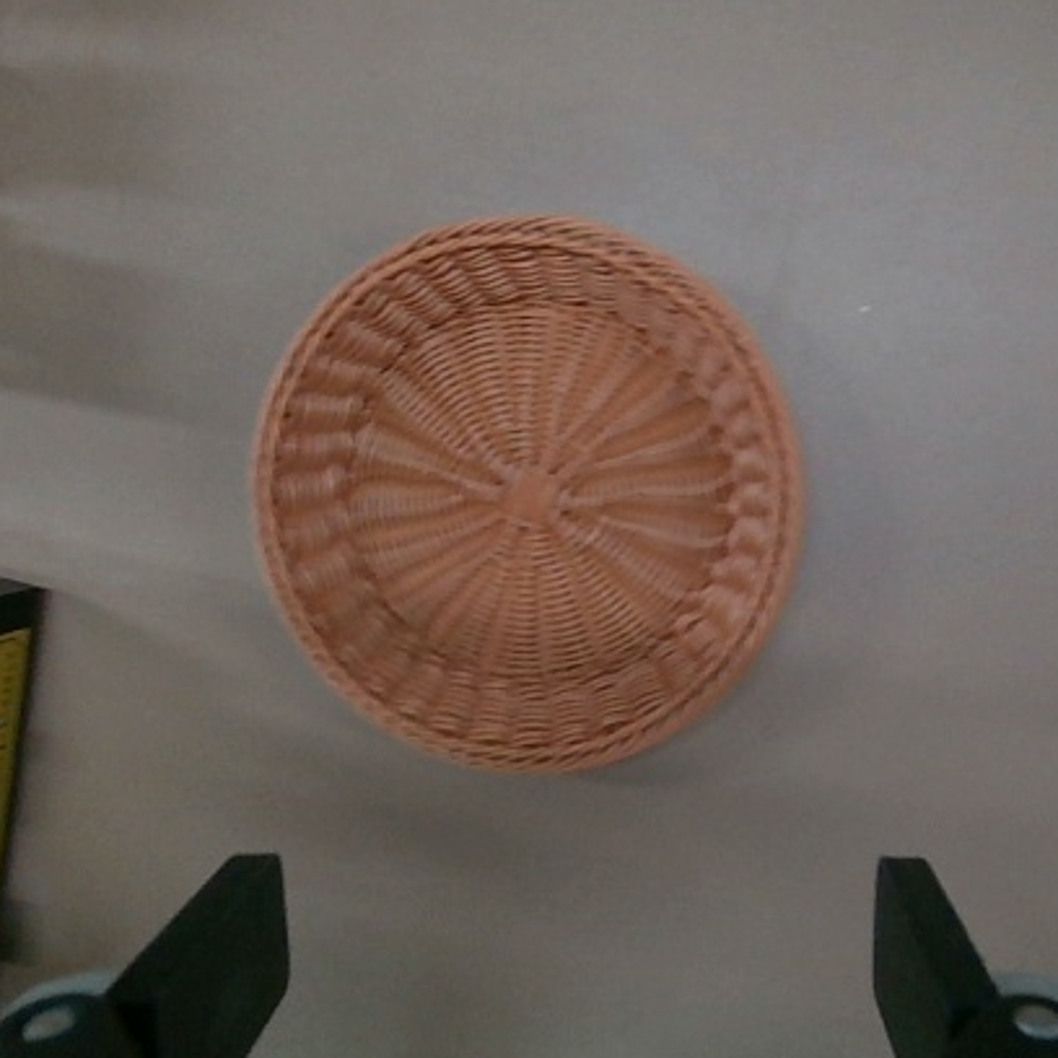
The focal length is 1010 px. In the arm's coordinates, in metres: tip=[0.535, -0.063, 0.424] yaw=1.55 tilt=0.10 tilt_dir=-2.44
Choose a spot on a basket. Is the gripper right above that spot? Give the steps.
Basket: at (527, 488)
Spot straight below the gripper: (685, 576)
Offset right in the image ≈ -0.088 m
Offset up in the image ≈ 0.050 m
Image right, in the arm's axes = (cos(yaw), sin(yaw)) = (cos(1.55), sin(1.55)) = (0.021, 1.000)
Image up, in the arm's axes = (-sin(yaw), cos(yaw)) = (-1.000, 0.021)
Move = offset right * image right + offset up * image up = -0.088 * (0.021, 1.000) + 0.050 * (-1.000, 0.021) = (-0.052, -0.087) m
New position = tip + move = (0.535, -0.063) + (-0.052, -0.087) = (0.483, -0.150) m
Distance to move = sqrt((-0.052)^2 + (-0.087)^2) = 0.101 m
Lined up (within 0.02 m)? 0.101 >= 0.02, so no
